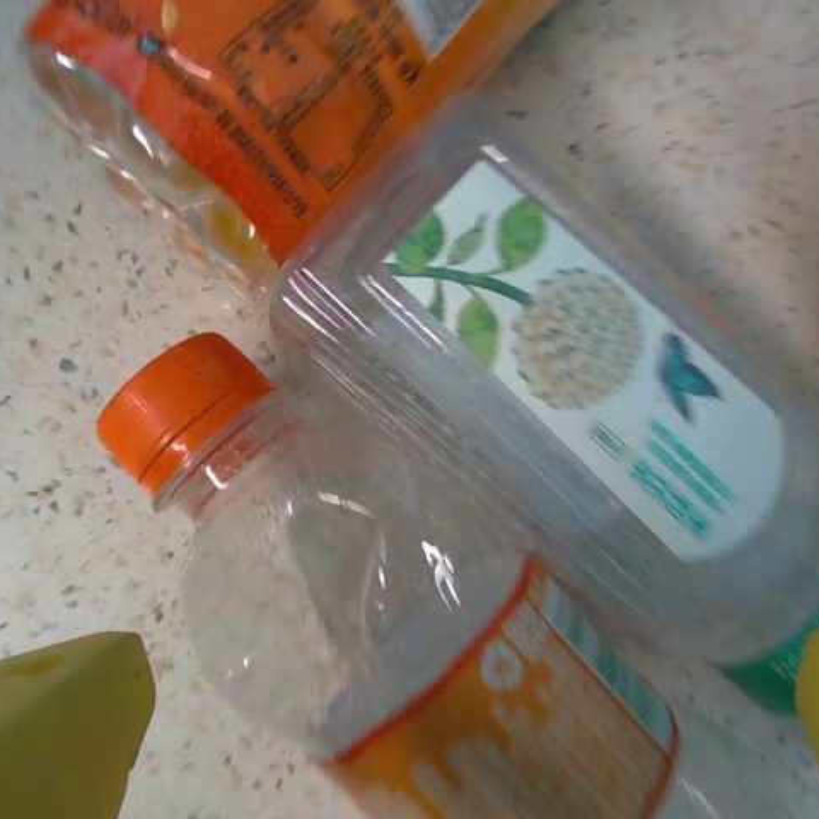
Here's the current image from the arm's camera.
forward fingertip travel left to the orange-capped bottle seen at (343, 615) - 10mm.
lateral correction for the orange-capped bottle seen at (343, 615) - Left.
